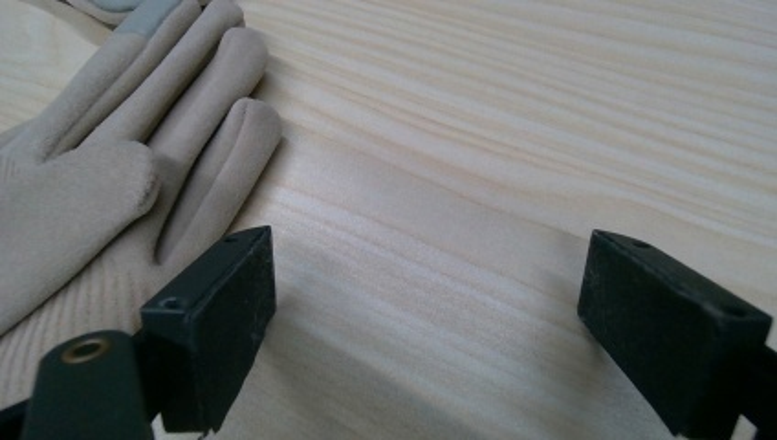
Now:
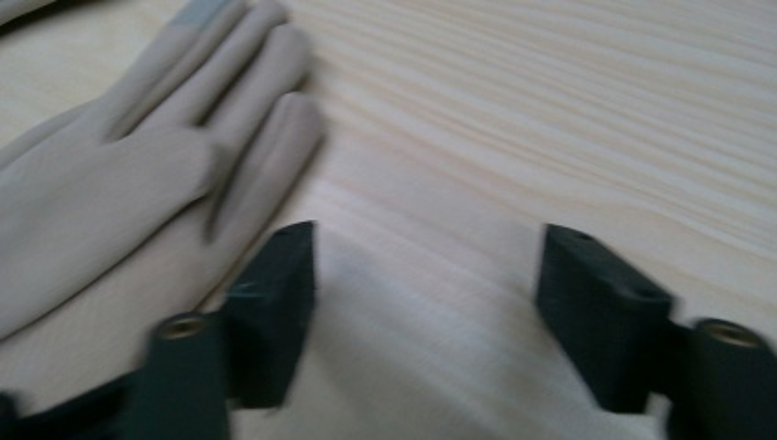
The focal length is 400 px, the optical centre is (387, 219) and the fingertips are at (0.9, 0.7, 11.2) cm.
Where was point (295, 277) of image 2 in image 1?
[230, 288]
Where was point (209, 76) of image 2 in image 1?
[156, 85]
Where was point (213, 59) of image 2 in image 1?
[160, 67]
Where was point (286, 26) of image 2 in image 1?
[241, 28]
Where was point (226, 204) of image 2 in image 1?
[177, 218]
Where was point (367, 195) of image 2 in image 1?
[331, 201]
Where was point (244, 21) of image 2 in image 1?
[195, 24]
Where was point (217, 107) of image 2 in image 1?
[166, 116]
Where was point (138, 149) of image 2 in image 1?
[78, 166]
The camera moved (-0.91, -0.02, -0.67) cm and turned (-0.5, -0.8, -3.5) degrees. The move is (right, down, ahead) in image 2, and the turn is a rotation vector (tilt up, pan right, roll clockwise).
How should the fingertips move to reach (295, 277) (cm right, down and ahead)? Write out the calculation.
Match in image 1: (230, 288)
Lens distortion: small
With the camera's turn undone = (230, 288) rotated by (0.5, 0.8, 3.5) degrees = (233, 275)
Shift in x = 233 - 295 = -62 px
Pixels from centre = 233 - 387 = -154 px
Depth = (focal length * move right - pixels from centre * move ahead) / shift = (400 * (-0.91) - (-154) * (-0.67)) / (-62) = (-364 - 103.18) / (-62) = -467.18 / (-62) = 7.5 cm
Right of the camera = (x - centre x) * depth / focal length = (295 - 387) * 7.5 / 400 = -1.7 cm
Down from the camera = (y - centre y) * depth / focal length = (277 - 219) * 7.5 / 400 = 1.1 cm
Offset = (right, down, depth) - fingertips = (-1.7, 1.1, 7.5) - (0.9, 0.7, 11.2) = (-2.6, 0.4, -3.7) cm
Between the fingers? maybe
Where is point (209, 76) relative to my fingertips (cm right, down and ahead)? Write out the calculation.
Match in image 1: (156, 85)
Lens distortion: small
With the camera's turn undone = (156, 85) rotated by (0.5, 0.8, 3.5) degrees = (171, 69)
Shift in x = 171 - 209 = -38 px
Pixels from centre = 171 - 387 = -216 px
Depth = (focal length * move right - pixels from centre * move ahead) / shift = (400 * (-0.91) - (-216) * (-0.67)) / (-38) = (-364 - 144.72) / (-38) = -508.72 / (-38) = 13.4 cm
Right of the camera = (x - centre x) * depth / focal length = (209 - 387) * 13.4 / 400 = -6.0 cm
Down from the camera = (y - centre y) * depth / focal length = (76 - 219) * 13.4 / 400 = -4.8 cm
Offset = (right, down, depth) - fingertips = (-6.0, -4.8, 13.4) - (0.9, 0.7, 11.2) = (-6.9, -5.5, 2.2) cm
Between the fingers? no
